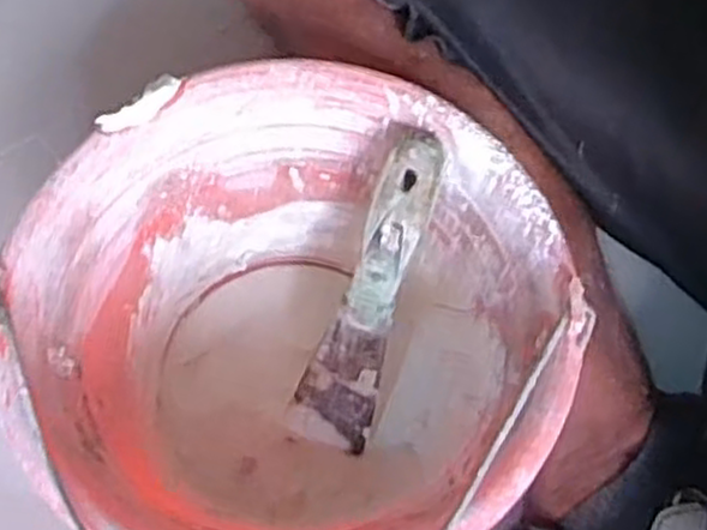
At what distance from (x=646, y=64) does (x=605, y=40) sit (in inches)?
0.96

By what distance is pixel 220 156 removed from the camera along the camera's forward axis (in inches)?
18.41

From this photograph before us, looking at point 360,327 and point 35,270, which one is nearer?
point 35,270

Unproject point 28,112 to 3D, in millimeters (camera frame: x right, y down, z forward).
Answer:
(-217, -102, 606)

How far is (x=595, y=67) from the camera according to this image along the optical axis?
473mm

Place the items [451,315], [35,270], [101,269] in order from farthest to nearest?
[451,315]
[101,269]
[35,270]

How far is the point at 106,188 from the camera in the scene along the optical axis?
1.406ft

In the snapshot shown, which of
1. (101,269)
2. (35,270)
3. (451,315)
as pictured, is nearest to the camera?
(35,270)

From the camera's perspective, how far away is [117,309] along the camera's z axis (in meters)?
0.48

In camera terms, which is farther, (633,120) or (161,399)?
(161,399)

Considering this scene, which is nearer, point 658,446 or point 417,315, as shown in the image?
point 658,446

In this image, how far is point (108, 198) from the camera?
17.09 inches

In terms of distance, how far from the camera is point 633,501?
0.45 meters

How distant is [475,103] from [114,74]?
0.873ft

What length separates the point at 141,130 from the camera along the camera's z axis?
42.0cm

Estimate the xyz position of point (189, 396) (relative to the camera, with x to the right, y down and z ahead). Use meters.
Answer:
(-0.097, 0.078, 0.538)

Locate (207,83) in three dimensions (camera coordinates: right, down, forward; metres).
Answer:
(-0.069, -0.085, 0.426)

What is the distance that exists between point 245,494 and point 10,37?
36.5 centimetres

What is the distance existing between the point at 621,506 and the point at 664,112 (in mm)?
203

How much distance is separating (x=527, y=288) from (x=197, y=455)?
21.5 centimetres

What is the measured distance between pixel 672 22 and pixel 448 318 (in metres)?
0.19

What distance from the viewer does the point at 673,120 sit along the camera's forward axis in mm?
474

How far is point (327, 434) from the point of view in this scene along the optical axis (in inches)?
20.48
